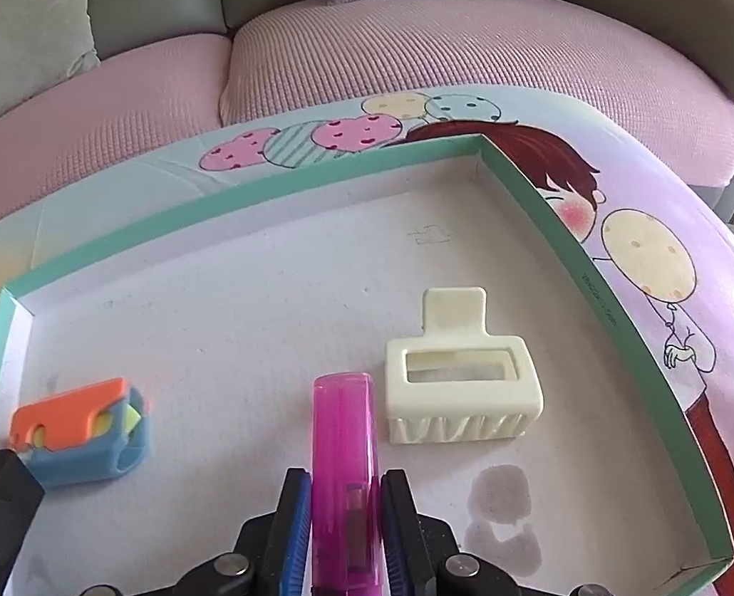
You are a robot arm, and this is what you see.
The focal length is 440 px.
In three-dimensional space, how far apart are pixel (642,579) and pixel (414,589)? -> 11.6 cm
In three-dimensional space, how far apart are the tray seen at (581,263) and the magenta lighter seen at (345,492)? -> 13.6 cm
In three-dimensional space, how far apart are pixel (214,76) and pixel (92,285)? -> 45.4 cm
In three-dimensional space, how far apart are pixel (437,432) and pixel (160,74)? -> 60.1 cm
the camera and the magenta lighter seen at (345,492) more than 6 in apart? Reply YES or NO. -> NO
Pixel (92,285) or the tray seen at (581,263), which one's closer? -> Pretty sure it's the tray seen at (581,263).
